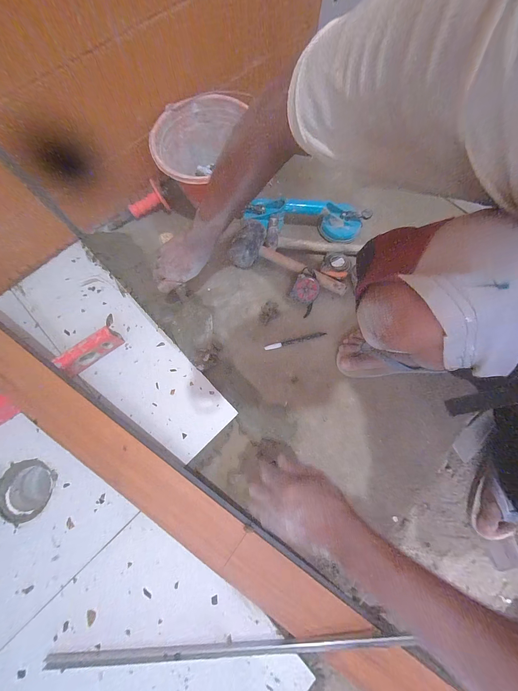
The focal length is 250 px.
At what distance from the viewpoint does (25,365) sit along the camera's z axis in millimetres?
482

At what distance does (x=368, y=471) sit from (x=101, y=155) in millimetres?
934

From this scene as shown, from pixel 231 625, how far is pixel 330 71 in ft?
2.48

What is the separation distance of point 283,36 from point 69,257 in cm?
89.0

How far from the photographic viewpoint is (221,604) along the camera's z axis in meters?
0.44

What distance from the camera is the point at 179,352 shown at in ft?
1.84

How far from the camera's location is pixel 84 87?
46.5 centimetres

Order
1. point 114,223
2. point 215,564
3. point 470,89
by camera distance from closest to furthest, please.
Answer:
1. point 470,89
2. point 215,564
3. point 114,223

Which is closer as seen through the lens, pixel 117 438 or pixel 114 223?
pixel 117 438

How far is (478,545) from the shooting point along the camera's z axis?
1.703 ft

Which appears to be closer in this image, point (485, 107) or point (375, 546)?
point (485, 107)

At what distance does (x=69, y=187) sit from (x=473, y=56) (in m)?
0.75

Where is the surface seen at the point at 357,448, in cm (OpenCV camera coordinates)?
(21.6, 22.4, 54.1)

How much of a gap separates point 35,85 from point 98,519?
79.6 cm

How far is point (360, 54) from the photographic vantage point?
0.18 meters

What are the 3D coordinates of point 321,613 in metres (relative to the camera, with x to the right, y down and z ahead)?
(0.110, 0.475, 0.440)

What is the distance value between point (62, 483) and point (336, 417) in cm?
57.8

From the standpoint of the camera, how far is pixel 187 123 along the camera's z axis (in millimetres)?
605

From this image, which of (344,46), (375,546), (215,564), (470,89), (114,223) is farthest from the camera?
(114,223)

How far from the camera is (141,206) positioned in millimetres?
658

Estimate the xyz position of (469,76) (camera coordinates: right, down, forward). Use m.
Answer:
(0.123, -0.158, 0.145)

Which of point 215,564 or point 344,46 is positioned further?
point 215,564

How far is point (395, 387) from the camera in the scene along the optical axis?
57.1 centimetres
